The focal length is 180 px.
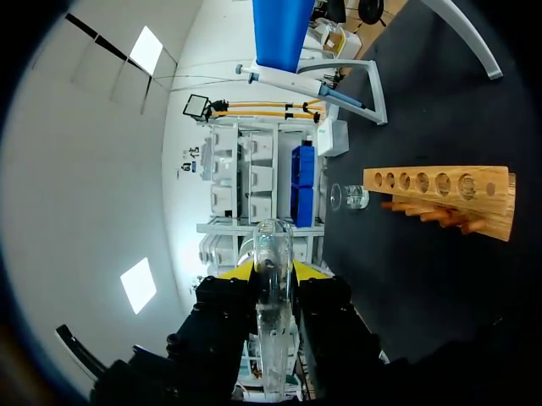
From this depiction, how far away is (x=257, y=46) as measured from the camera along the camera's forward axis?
19.4cm

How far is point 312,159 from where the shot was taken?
1.74 m

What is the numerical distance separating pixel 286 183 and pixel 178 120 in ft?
6.18

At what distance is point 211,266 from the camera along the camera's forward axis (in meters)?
2.01

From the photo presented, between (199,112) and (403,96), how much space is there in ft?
5.53

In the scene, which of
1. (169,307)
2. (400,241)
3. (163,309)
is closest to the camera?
(400,241)

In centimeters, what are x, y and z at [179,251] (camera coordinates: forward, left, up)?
(247.1, 151.0, -86.1)

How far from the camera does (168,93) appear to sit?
2.10 metres

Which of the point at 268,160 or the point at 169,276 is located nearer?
the point at 268,160

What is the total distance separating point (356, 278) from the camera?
42.1 cm

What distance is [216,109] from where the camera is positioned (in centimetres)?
169.2

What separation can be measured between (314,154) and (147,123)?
217.9 centimetres

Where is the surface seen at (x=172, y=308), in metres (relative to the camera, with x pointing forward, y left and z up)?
(2.288, 1.785, -1.932)

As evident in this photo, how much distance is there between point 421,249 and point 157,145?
2.85 m

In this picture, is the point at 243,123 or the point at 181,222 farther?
the point at 181,222

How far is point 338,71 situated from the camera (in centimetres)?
203.4

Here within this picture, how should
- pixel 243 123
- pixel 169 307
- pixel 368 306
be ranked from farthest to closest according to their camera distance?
pixel 169 307 → pixel 243 123 → pixel 368 306

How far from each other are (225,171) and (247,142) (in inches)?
16.55

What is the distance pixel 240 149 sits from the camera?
201.7 cm

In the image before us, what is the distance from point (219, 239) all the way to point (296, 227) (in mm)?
948

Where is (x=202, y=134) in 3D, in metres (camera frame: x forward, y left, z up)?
(2.265, 1.013, 0.898)

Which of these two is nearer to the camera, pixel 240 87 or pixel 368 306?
pixel 368 306

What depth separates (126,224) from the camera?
5.067ft
